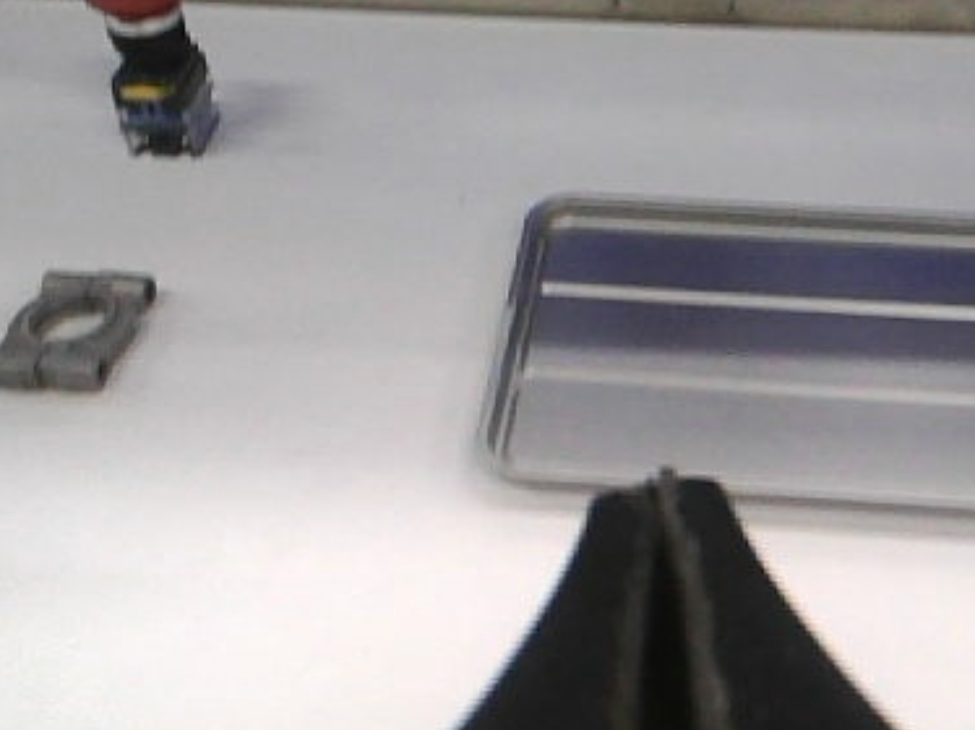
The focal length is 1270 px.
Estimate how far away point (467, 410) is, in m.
0.418
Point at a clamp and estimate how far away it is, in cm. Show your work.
Location: (27, 363)
Edge pixels: (32, 387), (117, 271)
Size in the image = √((117 − 32)² + (387 − 271)²) = 144 px
True size ≈ 5.0 cm
Distance = focal length × true size / size in the image = 1270 × 5.0 / 144 = 44.1 cm
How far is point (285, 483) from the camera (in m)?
0.394
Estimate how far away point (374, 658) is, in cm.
34.8
